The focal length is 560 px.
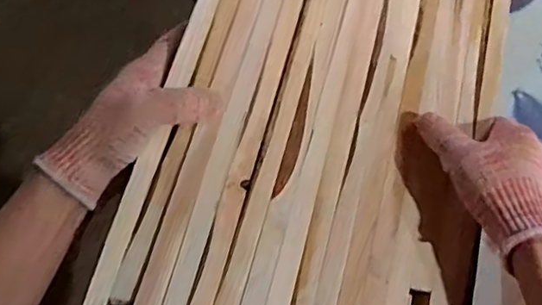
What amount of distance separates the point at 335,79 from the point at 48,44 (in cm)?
155.9

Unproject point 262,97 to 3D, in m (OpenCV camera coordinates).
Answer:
(-0.006, -0.049, 0.493)

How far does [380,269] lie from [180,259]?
0.156 metres

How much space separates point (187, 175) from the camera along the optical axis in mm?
468

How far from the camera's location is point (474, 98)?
0.502 meters

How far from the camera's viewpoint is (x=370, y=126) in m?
0.492

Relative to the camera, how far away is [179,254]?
0.451 metres

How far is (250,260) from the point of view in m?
0.455

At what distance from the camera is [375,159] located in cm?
48.3

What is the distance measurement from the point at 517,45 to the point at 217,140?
0.384 metres

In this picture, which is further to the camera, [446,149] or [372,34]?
[372,34]

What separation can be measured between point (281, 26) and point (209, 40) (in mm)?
68

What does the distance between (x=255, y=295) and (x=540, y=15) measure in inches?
18.90

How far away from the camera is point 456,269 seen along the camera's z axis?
18.02 inches

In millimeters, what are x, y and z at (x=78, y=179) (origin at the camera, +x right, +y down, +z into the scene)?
(-145, 19, 460)

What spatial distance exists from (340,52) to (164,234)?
22.0 cm

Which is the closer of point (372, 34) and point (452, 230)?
point (452, 230)

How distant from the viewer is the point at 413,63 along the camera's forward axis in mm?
512

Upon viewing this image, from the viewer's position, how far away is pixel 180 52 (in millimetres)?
499

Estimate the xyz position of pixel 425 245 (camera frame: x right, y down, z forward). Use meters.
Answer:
(0.130, 0.077, 0.463)

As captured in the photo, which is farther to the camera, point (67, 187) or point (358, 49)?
point (358, 49)
